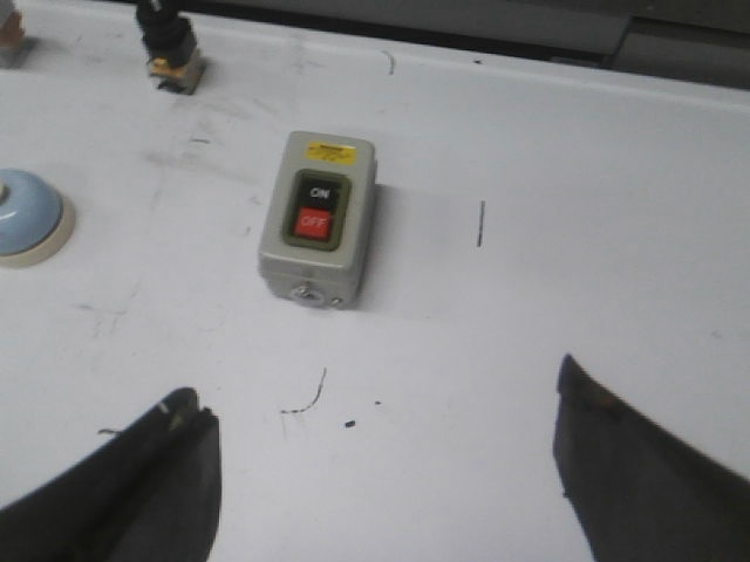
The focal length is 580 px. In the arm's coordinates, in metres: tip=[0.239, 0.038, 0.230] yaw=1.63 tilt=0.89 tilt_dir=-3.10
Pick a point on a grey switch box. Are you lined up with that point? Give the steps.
Grey switch box: pixel (316, 233)
Spot straight below the gripper: (376, 538)
Gap right in the picture ≈ -0.032 m
Gap up in the picture ≈ 0.149 m
Picture right, in the arm's axes = (cos(yaw), sin(yaw)) = (cos(1.63), sin(1.63)) = (-0.059, 0.998)
Picture up, in the arm's axes = (-sin(yaw), cos(yaw)) = (-0.998, -0.059)
Move = gap right × picture right + gap up × picture up = -0.032 × (-0.059, 0.998) + 0.149 × (-0.998, -0.059) = (-0.147, -0.041) m
Goal = tip + move = (0.239, 0.038) + (-0.147, -0.041) = (0.092, -0.003) m
Distance to move = √((-0.147)² + (-0.041)²) = 0.153 m
Lined up (within 0.02 m)? 0.153 ≥ 0.02, so no
